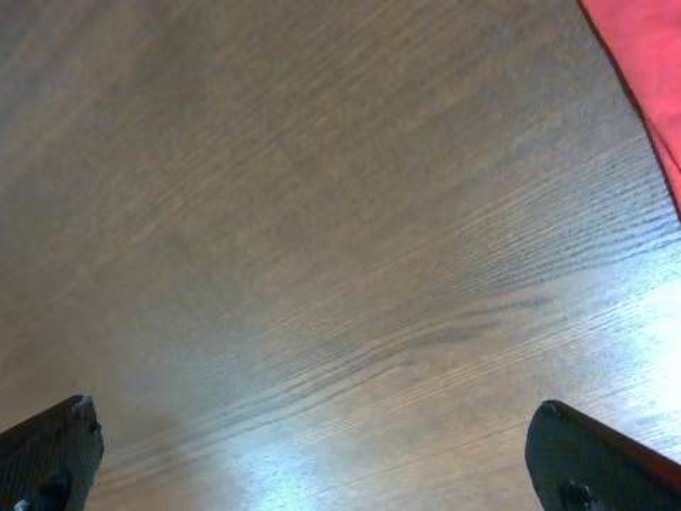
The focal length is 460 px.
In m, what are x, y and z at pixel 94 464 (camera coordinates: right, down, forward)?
(-0.051, 0.043, 0.092)

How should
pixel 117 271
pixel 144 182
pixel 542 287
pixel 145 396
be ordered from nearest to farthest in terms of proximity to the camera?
pixel 542 287 → pixel 144 182 → pixel 117 271 → pixel 145 396

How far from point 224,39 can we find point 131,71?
0.238ft

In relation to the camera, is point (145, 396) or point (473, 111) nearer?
point (473, 111)

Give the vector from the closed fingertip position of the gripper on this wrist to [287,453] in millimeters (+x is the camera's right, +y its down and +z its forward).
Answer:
(-37, 125, 274)

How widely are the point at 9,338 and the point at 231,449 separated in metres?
0.228

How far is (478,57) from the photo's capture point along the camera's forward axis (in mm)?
261

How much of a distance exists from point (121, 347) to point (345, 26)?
0.300 metres

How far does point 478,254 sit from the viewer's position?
0.961 ft

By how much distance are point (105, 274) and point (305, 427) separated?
0.654 ft

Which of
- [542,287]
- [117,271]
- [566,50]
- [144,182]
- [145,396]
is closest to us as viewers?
[566,50]

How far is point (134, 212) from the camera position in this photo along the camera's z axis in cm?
33.4

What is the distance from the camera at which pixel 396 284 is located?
30.9 cm

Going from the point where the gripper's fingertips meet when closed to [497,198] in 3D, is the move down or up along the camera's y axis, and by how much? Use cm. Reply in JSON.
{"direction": "up", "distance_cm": 6.9}

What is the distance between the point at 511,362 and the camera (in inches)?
12.18

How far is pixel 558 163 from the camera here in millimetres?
269

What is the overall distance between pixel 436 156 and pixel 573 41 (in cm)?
9.1

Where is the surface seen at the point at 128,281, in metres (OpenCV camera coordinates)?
(-0.167, 0.021, 0.353)

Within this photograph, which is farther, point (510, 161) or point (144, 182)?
point (144, 182)

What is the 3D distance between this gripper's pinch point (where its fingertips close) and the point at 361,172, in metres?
0.217

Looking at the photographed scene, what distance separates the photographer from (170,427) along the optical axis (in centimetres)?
38.7

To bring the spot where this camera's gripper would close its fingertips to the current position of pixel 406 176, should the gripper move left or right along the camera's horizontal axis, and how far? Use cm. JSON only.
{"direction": "right", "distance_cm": 4.6}

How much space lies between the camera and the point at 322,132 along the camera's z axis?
0.290 metres

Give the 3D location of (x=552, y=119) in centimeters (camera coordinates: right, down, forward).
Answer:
(11.8, -7.6, 26.3)

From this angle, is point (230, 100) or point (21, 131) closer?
point (230, 100)

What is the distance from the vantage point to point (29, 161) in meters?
0.340

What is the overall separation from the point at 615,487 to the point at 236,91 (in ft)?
0.932
